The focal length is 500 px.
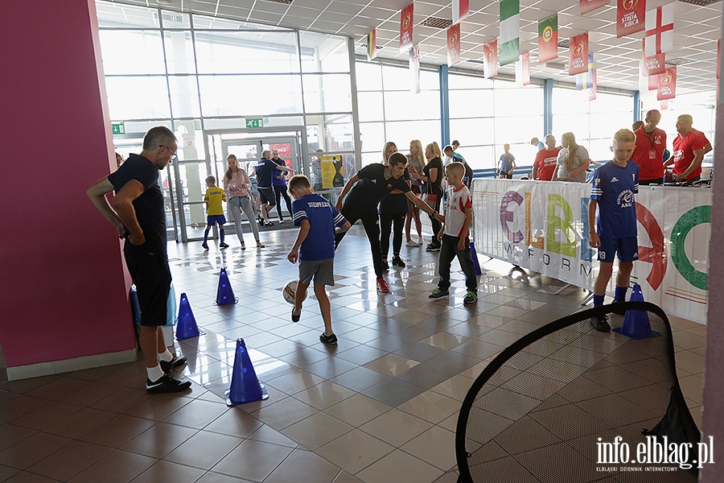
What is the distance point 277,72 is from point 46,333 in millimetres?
11395

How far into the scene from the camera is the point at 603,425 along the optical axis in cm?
127

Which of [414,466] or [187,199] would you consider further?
[187,199]

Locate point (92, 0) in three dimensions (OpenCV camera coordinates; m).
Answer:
(-2.42, -2.16, 4.50)

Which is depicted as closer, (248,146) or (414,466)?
(414,466)

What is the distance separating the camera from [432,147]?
8.37m

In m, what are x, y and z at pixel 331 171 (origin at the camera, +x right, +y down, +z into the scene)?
(-0.90, -2.05, 14.55)

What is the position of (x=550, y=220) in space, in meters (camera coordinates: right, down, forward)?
(2.27, -0.25, 6.02)

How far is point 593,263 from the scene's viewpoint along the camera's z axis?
540 centimetres

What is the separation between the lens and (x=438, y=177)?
27.5 ft

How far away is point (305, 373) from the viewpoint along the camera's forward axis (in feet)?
13.1

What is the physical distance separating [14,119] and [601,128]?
81.8 ft

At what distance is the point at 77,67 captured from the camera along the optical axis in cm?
413

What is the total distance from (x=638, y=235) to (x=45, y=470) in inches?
202

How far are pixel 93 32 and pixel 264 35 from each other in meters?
10.6

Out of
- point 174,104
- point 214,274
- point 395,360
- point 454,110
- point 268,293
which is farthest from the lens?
point 454,110

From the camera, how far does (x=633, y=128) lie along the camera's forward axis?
805cm

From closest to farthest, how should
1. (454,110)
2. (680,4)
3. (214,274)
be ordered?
(214,274) < (680,4) < (454,110)

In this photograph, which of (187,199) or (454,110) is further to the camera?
(454,110)

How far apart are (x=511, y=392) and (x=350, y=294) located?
5.11 meters

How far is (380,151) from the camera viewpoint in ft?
62.0

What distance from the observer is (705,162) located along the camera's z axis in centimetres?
1662

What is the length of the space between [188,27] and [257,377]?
1251 cm
